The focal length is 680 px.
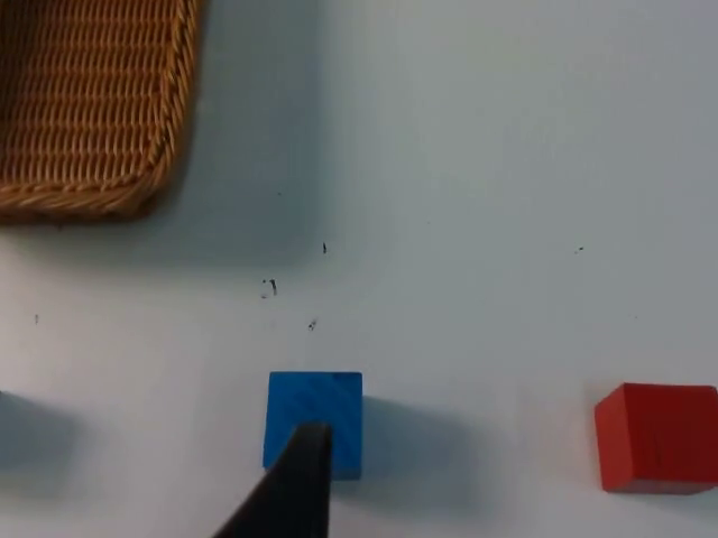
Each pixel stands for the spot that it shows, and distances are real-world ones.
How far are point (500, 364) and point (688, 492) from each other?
0.118 meters

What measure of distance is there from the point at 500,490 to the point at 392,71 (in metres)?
0.307

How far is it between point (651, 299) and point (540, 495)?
0.471 ft

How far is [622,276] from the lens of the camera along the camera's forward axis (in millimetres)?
435

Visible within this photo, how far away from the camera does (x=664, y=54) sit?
0.512 metres

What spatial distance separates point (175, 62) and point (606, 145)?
0.293 metres

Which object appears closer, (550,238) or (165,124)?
(165,124)

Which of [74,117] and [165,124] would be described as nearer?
[165,124]

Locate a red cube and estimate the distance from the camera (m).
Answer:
(656, 438), 0.340 m

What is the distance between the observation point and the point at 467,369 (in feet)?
1.345

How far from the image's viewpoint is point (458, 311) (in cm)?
42.6

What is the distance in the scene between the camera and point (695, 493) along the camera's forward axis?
36.8 centimetres

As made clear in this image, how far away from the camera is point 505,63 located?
510 mm

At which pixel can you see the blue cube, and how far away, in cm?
[327, 409], 35.0 cm

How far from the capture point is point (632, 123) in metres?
0.485

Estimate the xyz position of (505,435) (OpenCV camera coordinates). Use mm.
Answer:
(84, 84, 393)

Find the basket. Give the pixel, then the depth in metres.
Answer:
(91, 101), 0.488 metres

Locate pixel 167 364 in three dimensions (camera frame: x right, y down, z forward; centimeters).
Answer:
(-11.5, 4.6, 41.4)

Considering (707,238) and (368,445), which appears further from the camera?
(707,238)

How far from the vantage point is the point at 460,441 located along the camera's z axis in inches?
15.42
